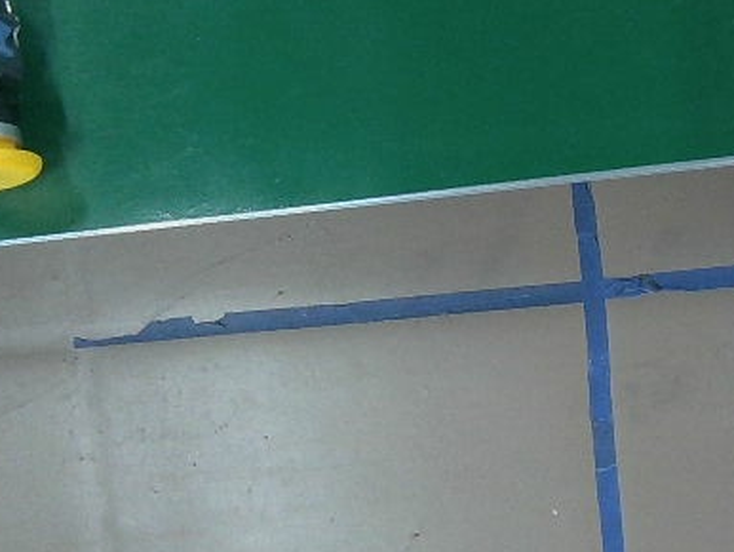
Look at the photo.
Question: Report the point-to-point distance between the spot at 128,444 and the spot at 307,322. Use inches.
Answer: About 4.2 inches

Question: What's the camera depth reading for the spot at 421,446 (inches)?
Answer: About 16.3 inches

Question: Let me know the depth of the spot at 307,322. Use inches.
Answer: About 16.5 inches

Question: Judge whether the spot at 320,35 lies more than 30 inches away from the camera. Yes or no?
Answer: No

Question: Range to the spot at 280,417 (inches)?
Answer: About 16.7 inches

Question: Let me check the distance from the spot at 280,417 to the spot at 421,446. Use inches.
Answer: About 2.7 inches

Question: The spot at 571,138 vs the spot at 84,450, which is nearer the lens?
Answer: The spot at 571,138

